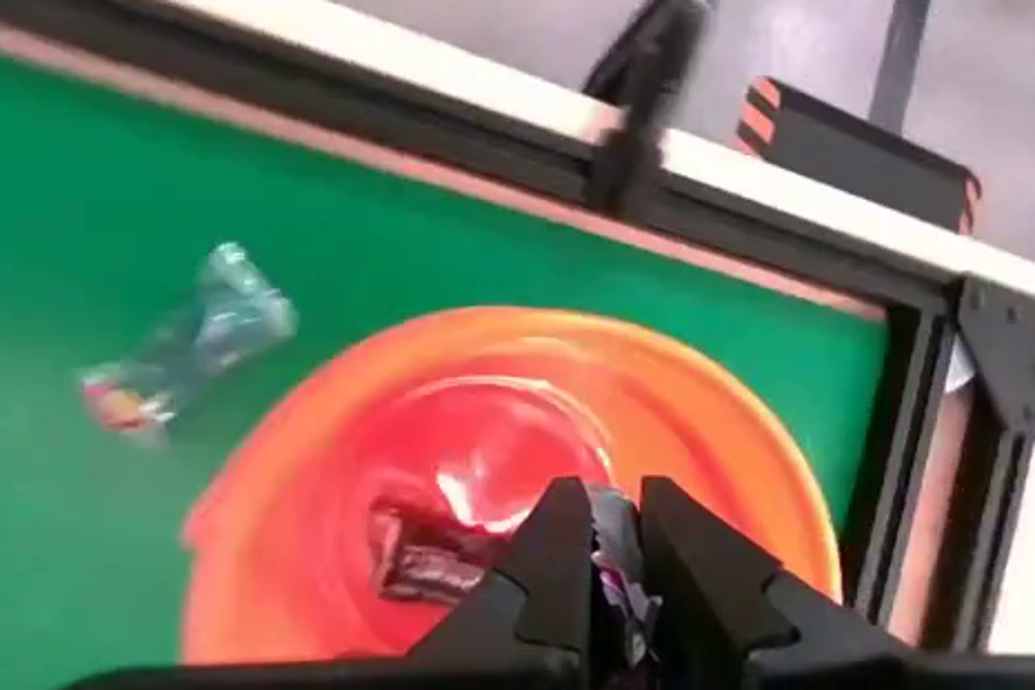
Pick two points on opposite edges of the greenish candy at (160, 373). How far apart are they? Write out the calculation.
Real size ≈ 7.2 cm
Endpoints: (101, 425), (267, 280)
Size in the image = √((267 − 101)² + (425 − 280)²) = 220 px
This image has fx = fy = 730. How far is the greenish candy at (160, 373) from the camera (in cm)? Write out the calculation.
Distance = focal length × real size ÷ size in the image = 730 × 7.2 ÷ 220 = 23.9 cm
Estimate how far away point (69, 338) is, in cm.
23.5
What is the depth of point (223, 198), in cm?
24.7
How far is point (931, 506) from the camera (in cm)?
31.1
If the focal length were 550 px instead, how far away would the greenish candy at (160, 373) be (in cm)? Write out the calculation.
Distance = focal length × real size ÷ size in the image = 550 × 7.2 ÷ 220 = 18.0 cm
